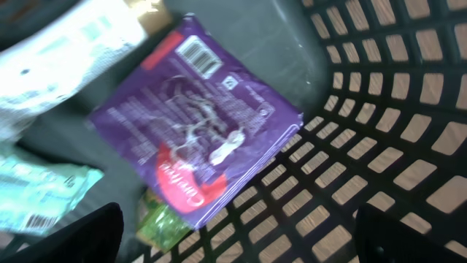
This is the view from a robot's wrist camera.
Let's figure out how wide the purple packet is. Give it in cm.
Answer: 12.0 cm wide.
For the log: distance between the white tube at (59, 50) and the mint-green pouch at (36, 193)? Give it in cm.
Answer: Around 12.9 cm, point to point.
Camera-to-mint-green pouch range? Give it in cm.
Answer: Roughly 20.7 cm from the viewpoint.
